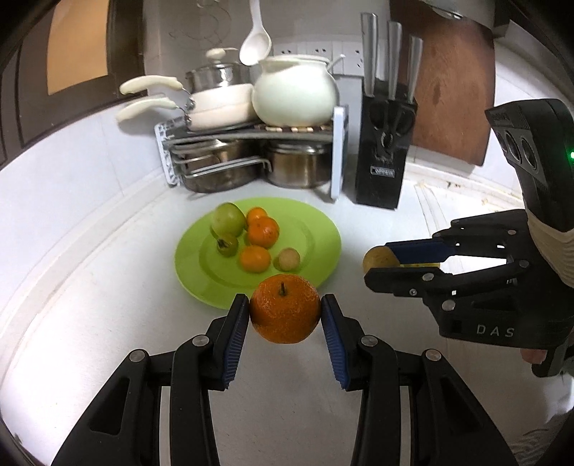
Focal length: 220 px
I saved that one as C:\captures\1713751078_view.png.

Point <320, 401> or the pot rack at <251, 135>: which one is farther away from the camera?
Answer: pot rack at <251, 135>
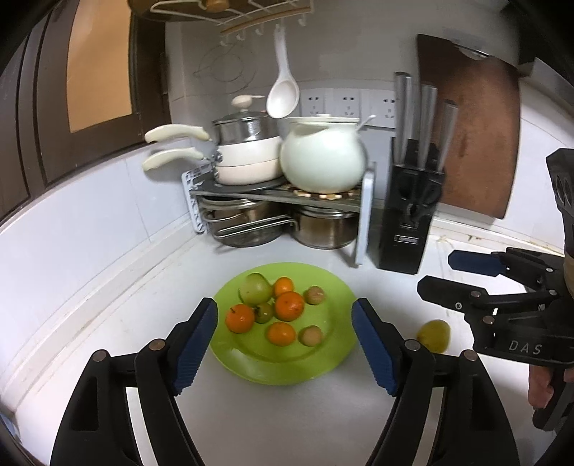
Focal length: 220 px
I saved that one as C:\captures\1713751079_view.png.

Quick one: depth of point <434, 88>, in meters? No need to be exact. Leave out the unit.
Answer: 0.17
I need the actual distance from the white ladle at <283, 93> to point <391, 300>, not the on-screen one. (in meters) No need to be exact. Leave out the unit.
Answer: 0.44
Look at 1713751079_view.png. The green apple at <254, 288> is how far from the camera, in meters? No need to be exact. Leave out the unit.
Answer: 0.31
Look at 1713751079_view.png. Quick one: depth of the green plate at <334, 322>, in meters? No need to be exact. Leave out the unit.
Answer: 0.29
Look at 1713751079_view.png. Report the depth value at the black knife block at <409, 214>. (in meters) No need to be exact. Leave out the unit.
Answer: 0.32
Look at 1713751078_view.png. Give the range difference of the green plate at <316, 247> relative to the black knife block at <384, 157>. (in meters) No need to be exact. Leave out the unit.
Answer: -0.04
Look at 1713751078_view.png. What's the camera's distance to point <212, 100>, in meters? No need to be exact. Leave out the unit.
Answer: 0.35
